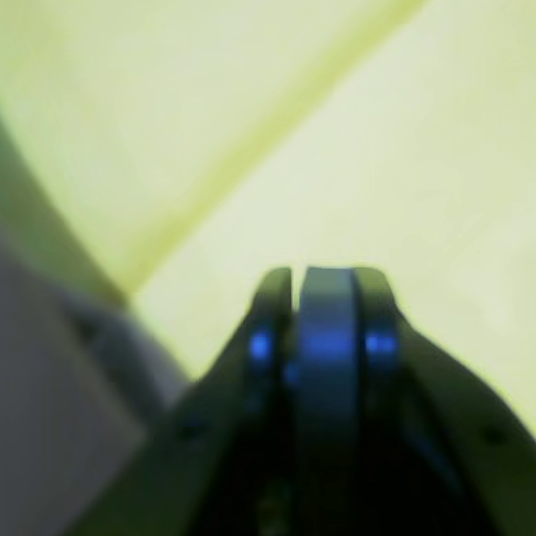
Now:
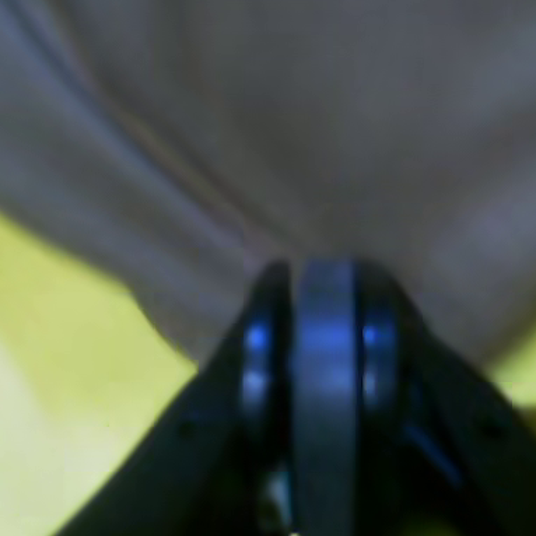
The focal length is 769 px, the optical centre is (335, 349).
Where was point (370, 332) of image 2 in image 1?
on the gripper
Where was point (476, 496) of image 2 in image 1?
on the gripper
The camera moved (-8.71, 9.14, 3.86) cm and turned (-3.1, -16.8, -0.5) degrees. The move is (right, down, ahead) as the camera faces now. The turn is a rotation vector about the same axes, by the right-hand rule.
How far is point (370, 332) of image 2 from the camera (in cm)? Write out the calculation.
In image 1: it moves with the camera, so can't triangulate
Depth by eye ~ 9.1 cm
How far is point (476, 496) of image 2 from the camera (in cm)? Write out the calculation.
In image 1: it moves with the camera, so can't triangulate
Depth by eye ~ 7.4 cm
